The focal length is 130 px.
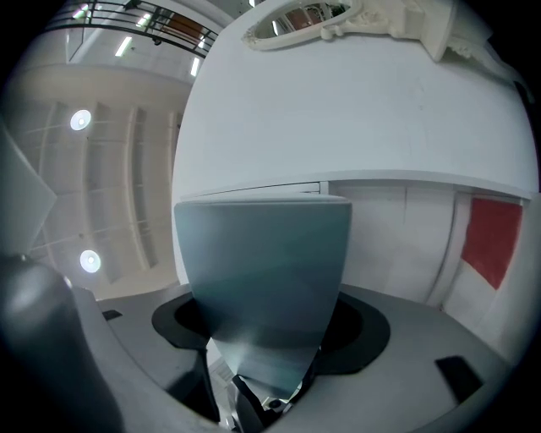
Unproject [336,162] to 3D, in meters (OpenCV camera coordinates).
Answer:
(0.229, -0.187, 0.386)

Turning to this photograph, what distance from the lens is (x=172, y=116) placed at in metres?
3.21

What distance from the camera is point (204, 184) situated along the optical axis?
2.794 feet

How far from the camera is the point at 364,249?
391 millimetres

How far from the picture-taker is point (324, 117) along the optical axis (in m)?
0.37

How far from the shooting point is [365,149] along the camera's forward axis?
1.063ft

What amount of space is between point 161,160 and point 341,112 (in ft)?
17.65

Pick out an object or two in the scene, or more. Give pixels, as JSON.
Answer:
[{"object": "panel", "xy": [263, 271]}]

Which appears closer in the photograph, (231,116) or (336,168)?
(336,168)

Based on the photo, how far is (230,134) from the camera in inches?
24.87

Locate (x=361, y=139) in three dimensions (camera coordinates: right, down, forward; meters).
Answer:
(0.297, -0.252, 0.323)

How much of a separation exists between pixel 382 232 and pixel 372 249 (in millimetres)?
67

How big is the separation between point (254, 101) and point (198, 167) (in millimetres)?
621

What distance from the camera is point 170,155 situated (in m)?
3.67

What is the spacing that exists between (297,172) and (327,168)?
0.377 ft

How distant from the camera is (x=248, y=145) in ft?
1.89

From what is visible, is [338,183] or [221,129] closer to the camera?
[338,183]

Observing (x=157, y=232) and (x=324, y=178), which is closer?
(x=324, y=178)
